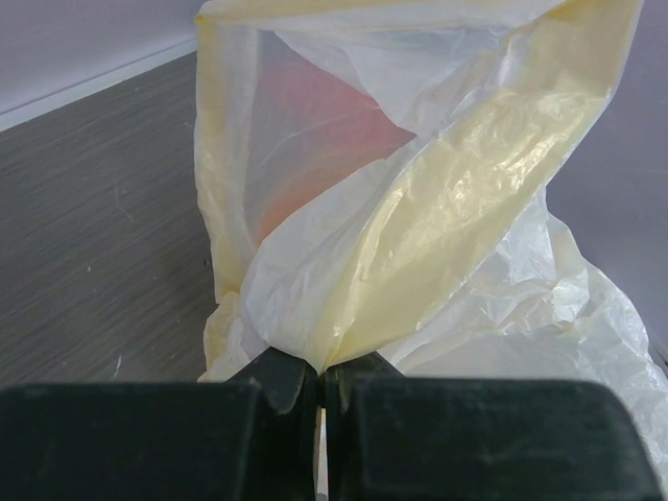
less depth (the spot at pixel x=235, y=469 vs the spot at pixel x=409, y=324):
spot at pixel x=235, y=469
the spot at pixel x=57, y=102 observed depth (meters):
0.601
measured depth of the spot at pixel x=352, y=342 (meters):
0.101
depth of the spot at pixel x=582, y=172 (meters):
0.748
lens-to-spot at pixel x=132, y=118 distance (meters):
0.630
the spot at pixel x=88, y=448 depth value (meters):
0.030
